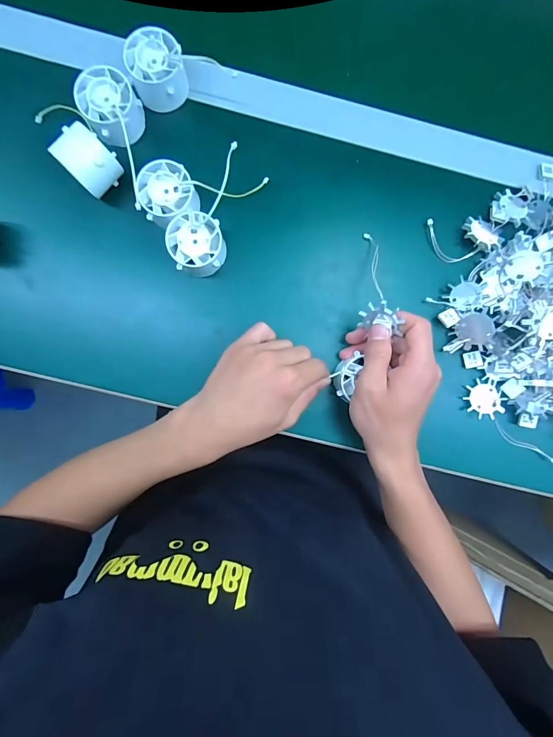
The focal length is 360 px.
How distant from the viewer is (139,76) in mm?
325

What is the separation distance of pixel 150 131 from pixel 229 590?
40.9cm

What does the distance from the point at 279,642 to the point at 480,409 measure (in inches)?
11.26

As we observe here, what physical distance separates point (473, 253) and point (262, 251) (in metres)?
0.23

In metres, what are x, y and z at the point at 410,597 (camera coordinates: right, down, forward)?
(0.092, 0.158, 0.246)

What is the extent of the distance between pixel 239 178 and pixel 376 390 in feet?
0.88

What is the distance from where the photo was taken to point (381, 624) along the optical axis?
0.21 metres

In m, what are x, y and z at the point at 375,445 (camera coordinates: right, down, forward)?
(0.087, 0.068, 0.315)

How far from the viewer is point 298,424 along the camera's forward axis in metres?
0.38

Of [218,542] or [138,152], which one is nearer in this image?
[218,542]

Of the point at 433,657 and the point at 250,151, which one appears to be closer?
the point at 433,657

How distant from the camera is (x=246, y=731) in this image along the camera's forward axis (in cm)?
15.9

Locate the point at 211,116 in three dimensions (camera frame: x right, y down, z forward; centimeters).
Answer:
(-6.5, -25.1, 36.2)

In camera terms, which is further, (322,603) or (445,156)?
(445,156)

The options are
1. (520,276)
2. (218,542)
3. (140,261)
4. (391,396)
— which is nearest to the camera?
(218,542)

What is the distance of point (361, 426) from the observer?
0.32 m

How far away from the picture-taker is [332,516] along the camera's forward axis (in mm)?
317

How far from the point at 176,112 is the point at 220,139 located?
47mm

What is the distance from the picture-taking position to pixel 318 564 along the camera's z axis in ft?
0.81

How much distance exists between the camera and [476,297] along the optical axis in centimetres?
35.4

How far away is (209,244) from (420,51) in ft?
2.25

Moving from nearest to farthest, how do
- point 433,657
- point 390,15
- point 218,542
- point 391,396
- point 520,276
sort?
1. point 433,657
2. point 218,542
3. point 391,396
4. point 520,276
5. point 390,15

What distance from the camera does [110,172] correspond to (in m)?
0.33
